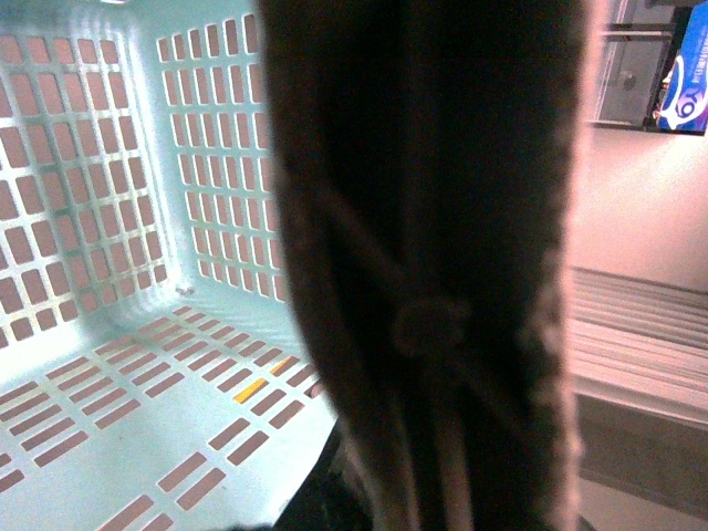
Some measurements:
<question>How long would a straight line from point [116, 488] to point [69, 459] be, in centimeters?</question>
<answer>About 3.5cm.</answer>
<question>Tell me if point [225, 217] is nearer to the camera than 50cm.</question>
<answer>Yes.</answer>
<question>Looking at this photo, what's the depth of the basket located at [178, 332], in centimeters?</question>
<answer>About 31.0cm.</answer>
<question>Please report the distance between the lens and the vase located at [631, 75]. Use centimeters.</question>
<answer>I can't tell, because I don't see any vase.</answer>
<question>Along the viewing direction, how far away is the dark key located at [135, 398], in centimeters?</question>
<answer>There isn't a dark key in this view.</answer>
